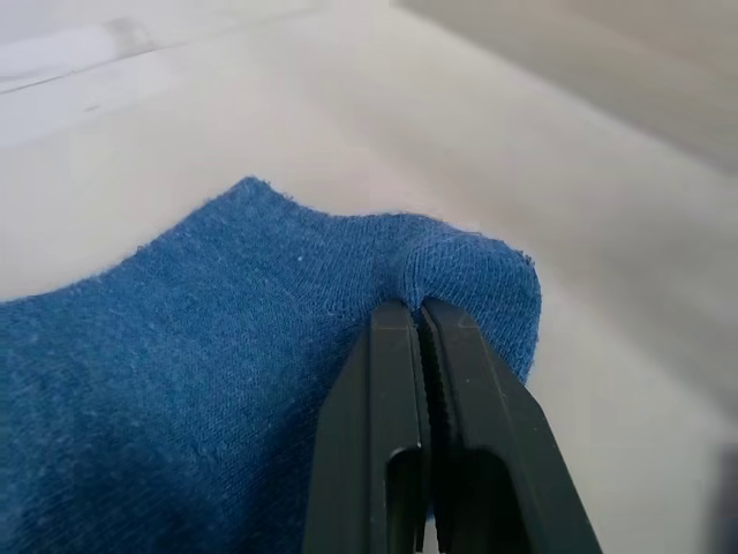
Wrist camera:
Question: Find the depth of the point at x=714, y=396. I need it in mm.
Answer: about 106 millimetres

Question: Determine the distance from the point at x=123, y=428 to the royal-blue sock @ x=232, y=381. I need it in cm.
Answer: about 2.0 centimetres

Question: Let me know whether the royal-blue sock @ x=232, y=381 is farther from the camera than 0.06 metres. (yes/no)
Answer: yes

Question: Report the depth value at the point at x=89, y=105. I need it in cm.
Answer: about 14.6 centimetres

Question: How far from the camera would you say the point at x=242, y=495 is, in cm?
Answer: about 7.9 centimetres

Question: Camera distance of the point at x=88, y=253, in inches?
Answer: about 4.1 inches

